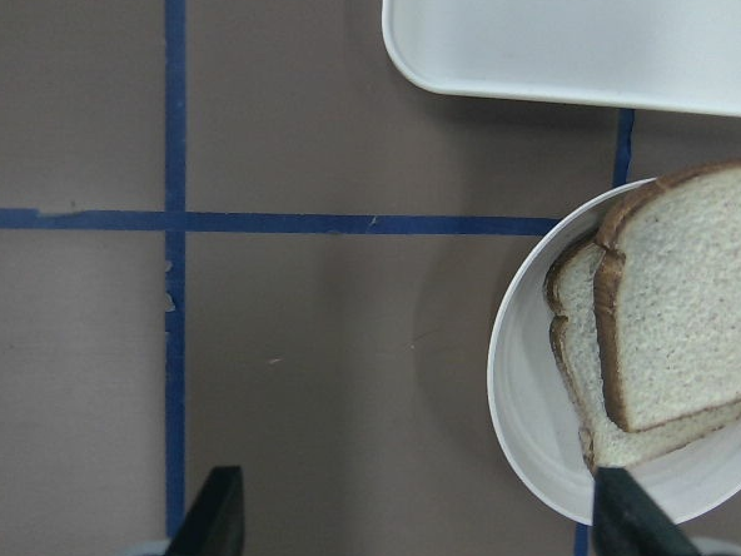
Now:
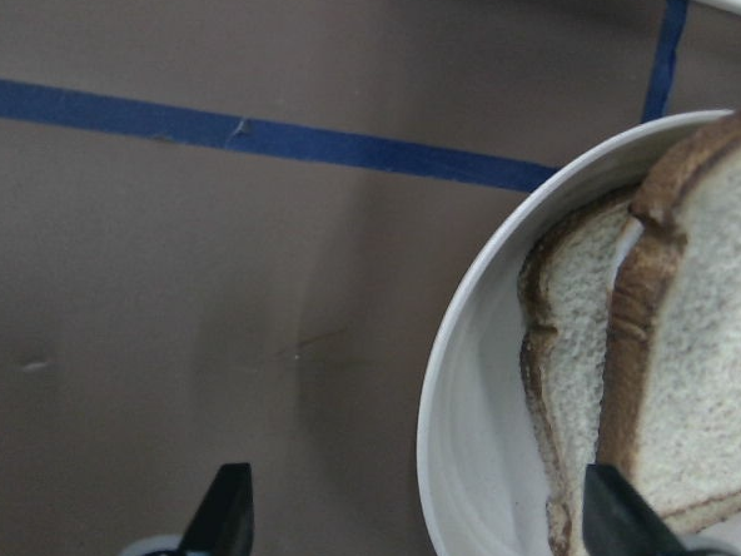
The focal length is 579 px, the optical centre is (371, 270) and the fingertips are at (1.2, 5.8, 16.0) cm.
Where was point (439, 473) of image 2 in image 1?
[505, 413]
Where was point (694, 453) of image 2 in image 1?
[663, 385]
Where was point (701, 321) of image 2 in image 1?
[646, 301]
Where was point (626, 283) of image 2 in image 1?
[599, 284]
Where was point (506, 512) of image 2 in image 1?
[552, 438]
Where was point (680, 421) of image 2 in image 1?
[648, 364]
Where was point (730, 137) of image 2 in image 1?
[641, 198]
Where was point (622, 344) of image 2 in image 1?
[602, 319]
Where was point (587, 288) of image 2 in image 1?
[584, 291]
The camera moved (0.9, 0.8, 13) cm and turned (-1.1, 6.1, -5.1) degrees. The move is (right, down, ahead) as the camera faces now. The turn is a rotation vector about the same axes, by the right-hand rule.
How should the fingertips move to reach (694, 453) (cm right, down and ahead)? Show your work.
Same point in image 1: (663, 385)
Lens distortion: small
Without the rotation = (663, 385) rotated by (1.1, -6.1, 5.1) degrees = (578, 390)
Shift in x = 578 − 694 = -116 px
Pixels from centre = 578 − 371 = 207 px
Depth = (focal length × move right − pixels from centre × move ahead) / shift = (579 × 0.9 − 207 × 13) / (-116) = (521.1 − 2691) / (-116) = -2169.9 / (-116) = 18.7 cm
Right of the camera = (x − centre x) × depth / focal length = (694 − 371) × 18.7 / 579 = 10.4 cm
Down from the camera = (y − centre y) × depth / focal length = (453 − 270) × 18.7 / 579 = 5.9 cm
From the fingertips = (right, down, depth) − fingertips = (10.4, 5.9, 18.7) − (1.2, 5.8, 16.0) = (9.2, 0.1, 2.7) cm
Between the fingers? no
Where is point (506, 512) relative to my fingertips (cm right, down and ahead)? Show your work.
Same point in image 1: (552, 438)
Lens distortion: small
Without the rotation = (552, 438) rotated by (1.1, -6.1, 5.1) degrees = (471, 434)
Shift in y = 434 − 512 = -78 px
Pixels from centre = 434 − 270 = 164 px
Depth = (focal length × move down − pixels from centre × move ahead) / shift = (579 × 0.8 − 164 × 13) / (-78) = (463.2 − 2132) / (-78) = -1668.8 / (-78) = 21.4 cm
Right of the camera = (x − centre x) × depth / focal length = (506 − 371) × 21.4 / 579 = 5.0 cm
Down from the camera = (y − centre y) × depth / focal length = (512 − 270) × 21.4 / 579 = 8.9 cm
From the fingertips = (right, down, depth) − fingertips = (5.0, 8.9, 21.4) − (1.2, 5.8, 16.0) = (3.8, 3.1, 5.4) cm
Between the fingers? no
